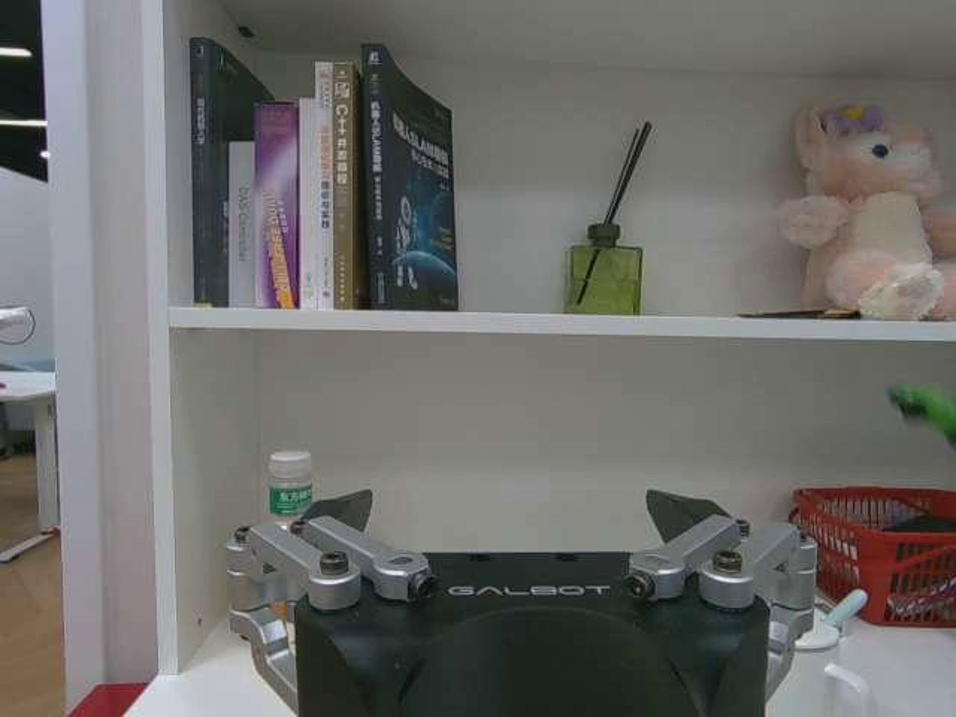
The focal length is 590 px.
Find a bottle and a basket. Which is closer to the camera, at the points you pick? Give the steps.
Bottle: pixel (289, 486), depth ≈ 56.0 cm
Basket: pixel (880, 548), depth ≈ 63.8 cm
Compare the depths: 56.0 < 63.8
Answer: bottle
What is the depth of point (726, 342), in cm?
78.4
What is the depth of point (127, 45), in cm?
72.7
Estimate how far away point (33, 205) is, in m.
4.515
